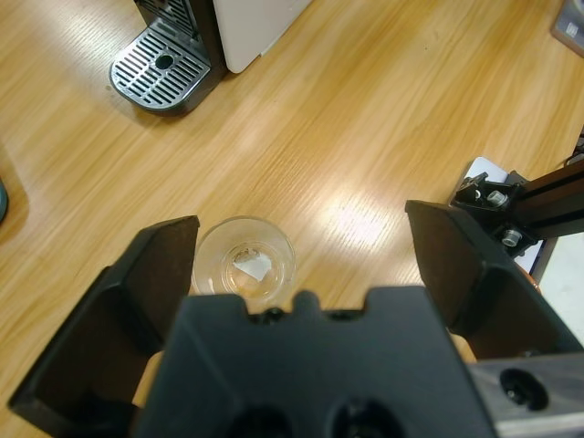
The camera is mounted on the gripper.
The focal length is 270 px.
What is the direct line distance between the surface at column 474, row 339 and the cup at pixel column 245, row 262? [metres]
approx 0.214 metres

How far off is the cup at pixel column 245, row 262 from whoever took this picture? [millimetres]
268 millimetres, roughly.

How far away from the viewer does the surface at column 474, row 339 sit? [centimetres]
That's 8.2 centimetres.

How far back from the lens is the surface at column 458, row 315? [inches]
Approximately 3.2 inches.

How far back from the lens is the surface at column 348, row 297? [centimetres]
Somewhere near 27.4 centimetres.

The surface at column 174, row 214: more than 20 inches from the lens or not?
no

